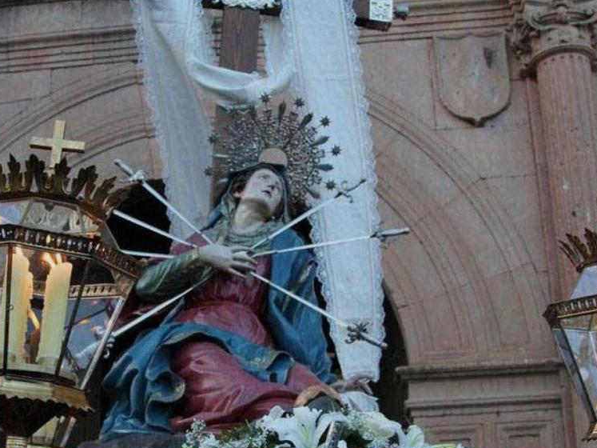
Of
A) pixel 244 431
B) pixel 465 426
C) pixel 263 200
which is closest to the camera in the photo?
pixel 244 431

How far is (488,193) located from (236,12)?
12.7 feet

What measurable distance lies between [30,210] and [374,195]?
2625 millimetres

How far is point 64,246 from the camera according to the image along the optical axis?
423 cm

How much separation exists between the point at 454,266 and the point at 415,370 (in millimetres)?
894

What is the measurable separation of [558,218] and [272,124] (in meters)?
4.03

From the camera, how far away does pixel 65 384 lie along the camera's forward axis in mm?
4131

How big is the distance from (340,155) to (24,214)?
2587 mm

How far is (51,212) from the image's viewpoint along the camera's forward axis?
4.40 m

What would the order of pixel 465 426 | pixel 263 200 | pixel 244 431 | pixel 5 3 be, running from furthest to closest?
1. pixel 5 3
2. pixel 465 426
3. pixel 263 200
4. pixel 244 431

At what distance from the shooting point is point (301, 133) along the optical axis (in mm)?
6041

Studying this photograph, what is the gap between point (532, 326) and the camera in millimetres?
9481

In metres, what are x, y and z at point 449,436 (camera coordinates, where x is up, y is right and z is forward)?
(-1.53, 1.09, 9.23)

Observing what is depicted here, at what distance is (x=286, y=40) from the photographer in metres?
6.88

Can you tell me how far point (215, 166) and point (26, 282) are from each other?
1.98 meters

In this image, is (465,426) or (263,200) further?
(465,426)

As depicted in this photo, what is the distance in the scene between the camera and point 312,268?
5940 millimetres

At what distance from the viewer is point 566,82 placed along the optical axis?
9729mm

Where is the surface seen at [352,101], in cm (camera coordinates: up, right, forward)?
(65, 28, 680)

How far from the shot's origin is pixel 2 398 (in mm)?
3936

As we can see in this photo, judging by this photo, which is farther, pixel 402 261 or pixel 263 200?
pixel 402 261

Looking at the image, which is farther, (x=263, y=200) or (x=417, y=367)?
(x=417, y=367)

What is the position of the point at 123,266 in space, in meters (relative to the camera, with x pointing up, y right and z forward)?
(-0.15, -0.62, 4.53)
